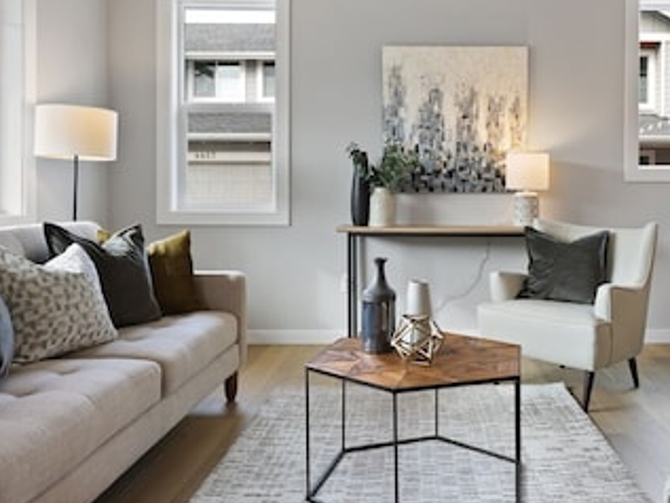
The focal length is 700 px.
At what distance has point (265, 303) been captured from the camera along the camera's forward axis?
15.1ft

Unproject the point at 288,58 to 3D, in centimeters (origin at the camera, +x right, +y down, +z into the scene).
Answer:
(-28, -123, 442)

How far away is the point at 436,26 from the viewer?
4.32 m

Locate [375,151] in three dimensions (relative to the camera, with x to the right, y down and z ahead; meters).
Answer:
(0.27, -0.65, 4.43)

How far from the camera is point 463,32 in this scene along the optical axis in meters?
4.31

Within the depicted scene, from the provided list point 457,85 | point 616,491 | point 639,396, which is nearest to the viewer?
point 616,491

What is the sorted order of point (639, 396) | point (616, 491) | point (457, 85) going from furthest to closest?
point (457, 85)
point (639, 396)
point (616, 491)

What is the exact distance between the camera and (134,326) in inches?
118

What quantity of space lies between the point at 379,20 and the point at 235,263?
5.92 ft

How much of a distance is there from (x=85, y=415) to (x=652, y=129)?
12.6 ft

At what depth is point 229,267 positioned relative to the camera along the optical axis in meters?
4.63

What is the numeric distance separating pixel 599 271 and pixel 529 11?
71.0 inches

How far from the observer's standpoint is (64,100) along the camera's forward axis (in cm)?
403

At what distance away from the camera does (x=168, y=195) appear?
4.60 metres

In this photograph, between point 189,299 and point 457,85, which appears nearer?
point 189,299

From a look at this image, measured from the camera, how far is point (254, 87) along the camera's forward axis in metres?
4.62

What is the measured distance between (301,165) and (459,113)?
1.06 metres

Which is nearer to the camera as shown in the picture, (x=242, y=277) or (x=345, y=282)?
(x=242, y=277)

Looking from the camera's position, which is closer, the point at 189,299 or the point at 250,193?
the point at 189,299

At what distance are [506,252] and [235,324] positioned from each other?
1909 millimetres

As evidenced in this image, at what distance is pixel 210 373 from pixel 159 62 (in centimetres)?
237

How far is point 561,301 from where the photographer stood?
3.53 meters

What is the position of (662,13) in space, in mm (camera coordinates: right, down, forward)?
(2166, -1572, 4303)
